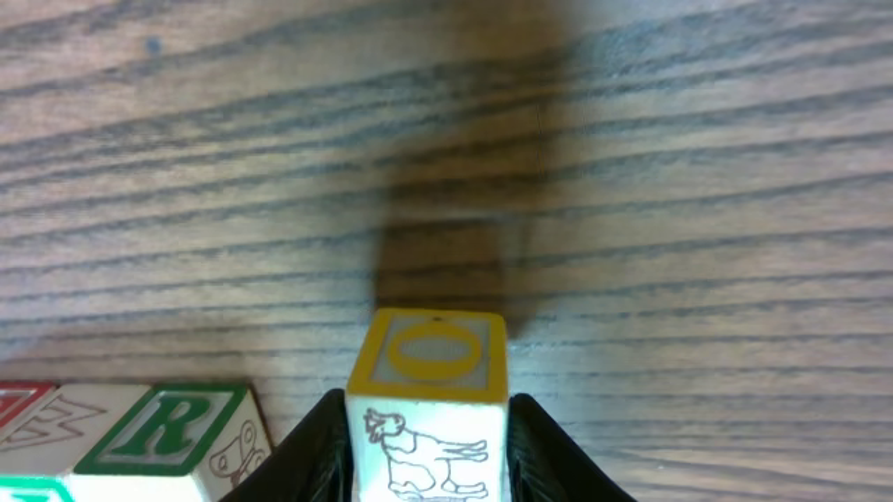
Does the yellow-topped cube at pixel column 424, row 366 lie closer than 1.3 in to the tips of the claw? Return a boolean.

True

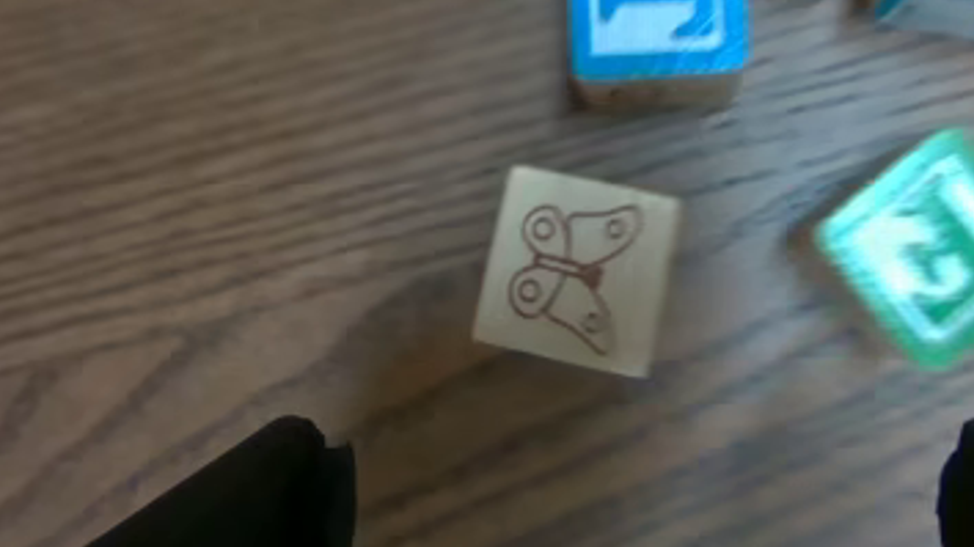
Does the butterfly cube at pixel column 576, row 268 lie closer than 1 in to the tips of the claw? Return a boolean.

False

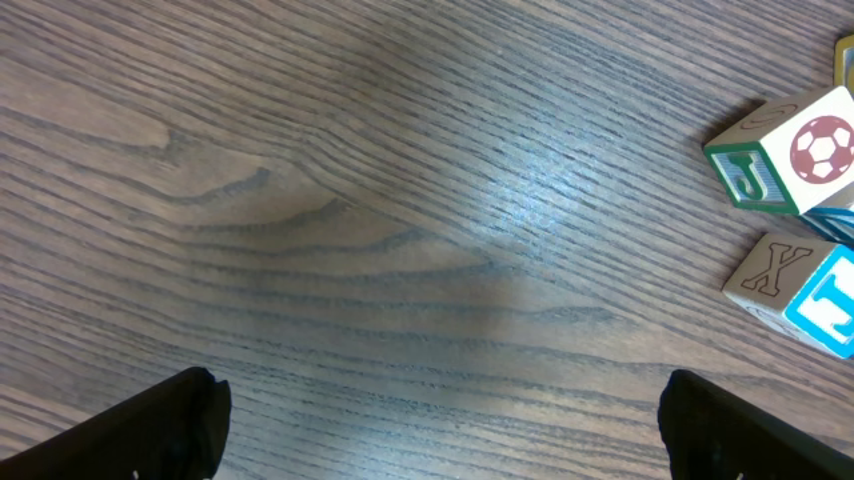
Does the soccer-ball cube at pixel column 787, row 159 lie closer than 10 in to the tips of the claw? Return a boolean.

True

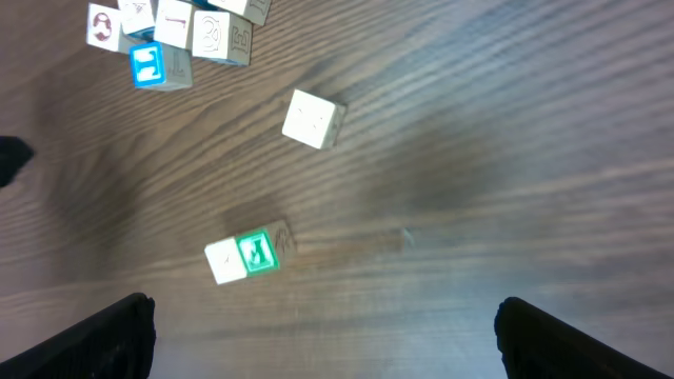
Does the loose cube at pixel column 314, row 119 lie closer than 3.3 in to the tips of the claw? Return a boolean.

False

